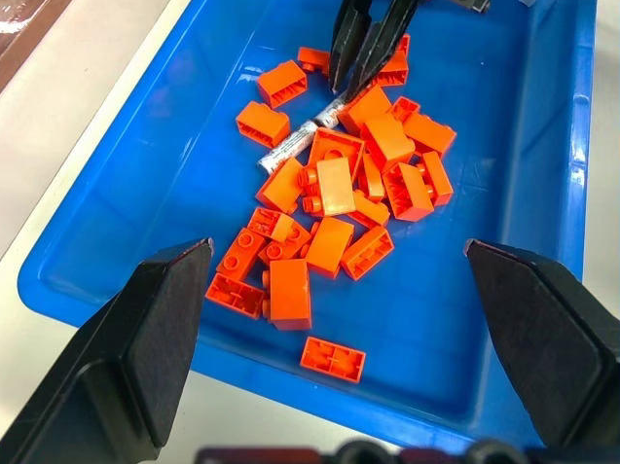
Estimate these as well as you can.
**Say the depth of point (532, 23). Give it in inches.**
10.7in.

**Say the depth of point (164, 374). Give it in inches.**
2.7in.

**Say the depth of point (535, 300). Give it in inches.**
2.8in.

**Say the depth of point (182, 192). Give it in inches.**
9.5in.

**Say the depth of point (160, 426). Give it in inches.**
2.7in.

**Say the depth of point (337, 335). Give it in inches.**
7.9in.

